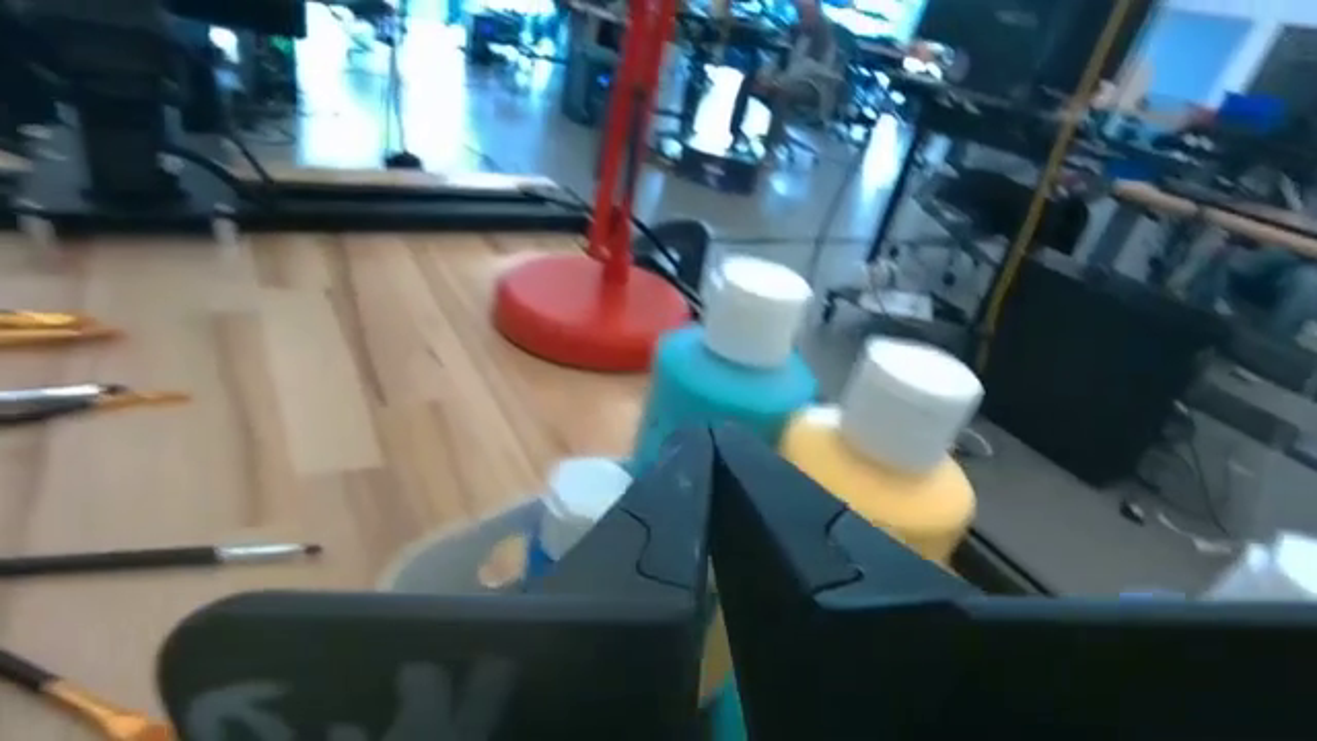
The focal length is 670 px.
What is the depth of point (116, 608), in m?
0.24
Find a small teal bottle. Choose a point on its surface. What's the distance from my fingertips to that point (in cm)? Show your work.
Where the fingertips would meet: at (718, 486), depth ~ 10.9 cm
Small teal bottle: at (729, 373), depth ~ 18.6 cm
Forward = object depth - fingertip depth = 18.6 - 10.9 = 7.7 cm
Right of the fingertips ~ 1.0 cm
Down from the fingertips ~ -1.8 cm
Straight-line distance = sqrt(forward**2 + right**2 + down**2) = sqrt(7.7**2 + 1.0**2 + (-1.8)**2) = 8.0 cm
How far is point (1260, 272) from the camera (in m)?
2.26
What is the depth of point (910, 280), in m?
3.13
